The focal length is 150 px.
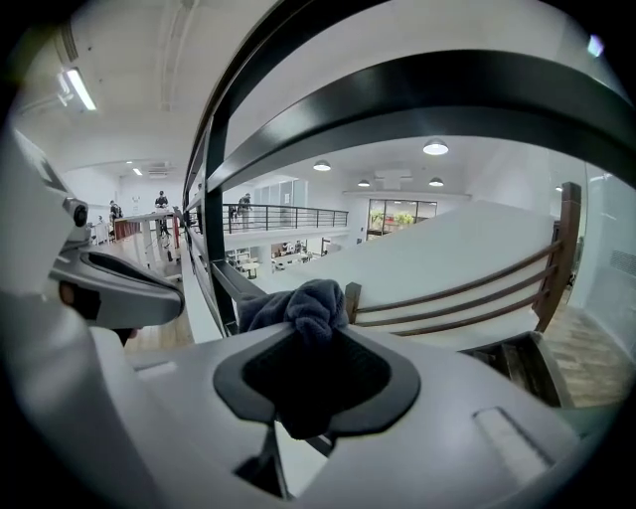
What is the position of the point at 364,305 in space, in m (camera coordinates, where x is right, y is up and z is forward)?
(0.514, -0.673, 1.705)

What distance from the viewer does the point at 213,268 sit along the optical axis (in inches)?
10.77

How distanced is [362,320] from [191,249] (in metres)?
1.99

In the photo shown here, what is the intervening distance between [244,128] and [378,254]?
15.853 feet

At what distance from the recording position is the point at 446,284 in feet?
3.58

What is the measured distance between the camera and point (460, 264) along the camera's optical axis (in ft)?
3.29

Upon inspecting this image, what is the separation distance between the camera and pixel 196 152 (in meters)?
0.38

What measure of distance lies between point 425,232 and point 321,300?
145.9 cm

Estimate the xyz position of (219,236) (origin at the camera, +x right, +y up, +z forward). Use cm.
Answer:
(-21.8, 2.9, 28.3)

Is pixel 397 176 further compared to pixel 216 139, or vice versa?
pixel 397 176

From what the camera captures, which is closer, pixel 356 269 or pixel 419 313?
pixel 419 313

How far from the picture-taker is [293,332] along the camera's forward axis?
8.5 centimetres

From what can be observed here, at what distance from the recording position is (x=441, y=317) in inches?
44.11

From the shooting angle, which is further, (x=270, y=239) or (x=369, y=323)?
(x=270, y=239)

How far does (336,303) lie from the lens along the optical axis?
101mm

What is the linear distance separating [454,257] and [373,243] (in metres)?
0.80

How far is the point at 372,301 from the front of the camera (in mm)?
1627

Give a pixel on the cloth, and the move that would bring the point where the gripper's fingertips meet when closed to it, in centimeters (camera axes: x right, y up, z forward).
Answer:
[299, 309], offset (-0.8, 1.3, -1.1)
